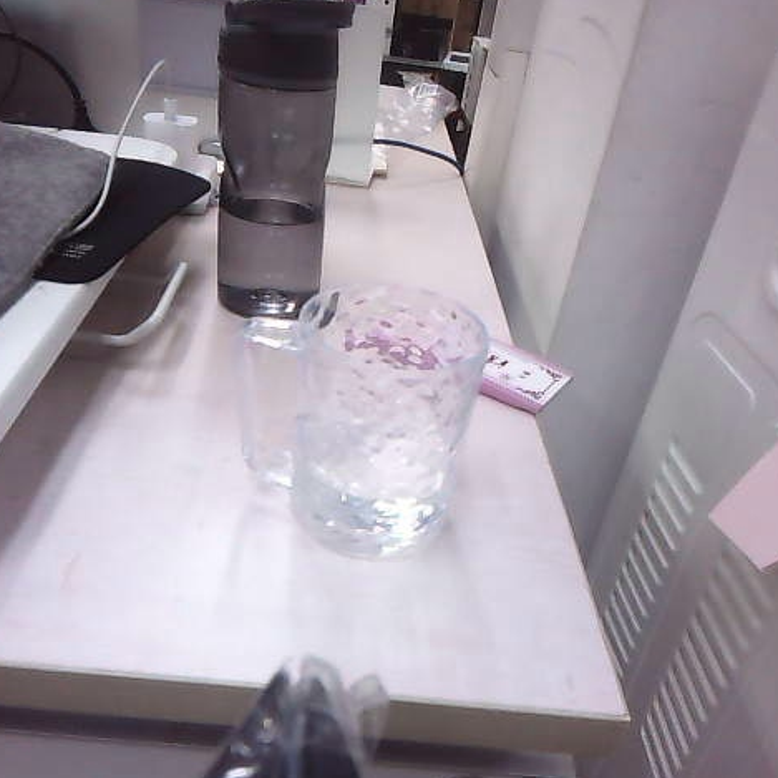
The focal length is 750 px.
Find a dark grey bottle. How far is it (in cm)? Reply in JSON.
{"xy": [277, 57], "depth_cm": 41.8}
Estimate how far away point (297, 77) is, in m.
0.426
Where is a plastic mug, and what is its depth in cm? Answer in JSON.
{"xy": [359, 390], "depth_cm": 28.2}
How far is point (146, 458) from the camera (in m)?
0.368
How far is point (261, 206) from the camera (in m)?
0.468
